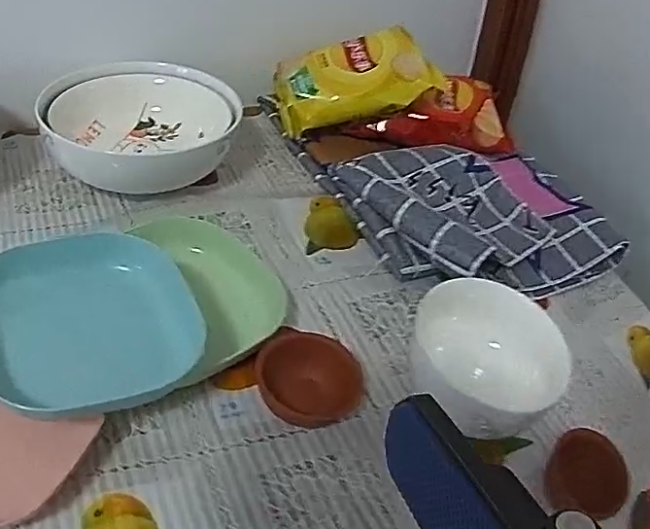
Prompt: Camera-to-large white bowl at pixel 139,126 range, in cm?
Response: About 59.3 centimetres from the camera.

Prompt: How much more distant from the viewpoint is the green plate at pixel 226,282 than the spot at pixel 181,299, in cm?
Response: About 9.6 centimetres further away.

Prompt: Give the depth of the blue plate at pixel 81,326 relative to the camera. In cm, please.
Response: About 35.8 centimetres from the camera.

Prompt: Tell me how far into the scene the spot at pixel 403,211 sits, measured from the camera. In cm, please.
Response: It's roughly 50.4 centimetres from the lens.

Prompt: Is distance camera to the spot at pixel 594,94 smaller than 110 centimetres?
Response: Yes

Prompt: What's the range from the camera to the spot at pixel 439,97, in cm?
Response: That's 67.2 centimetres.

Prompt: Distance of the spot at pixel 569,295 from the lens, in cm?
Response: Roughly 55.8 centimetres from the viewpoint.

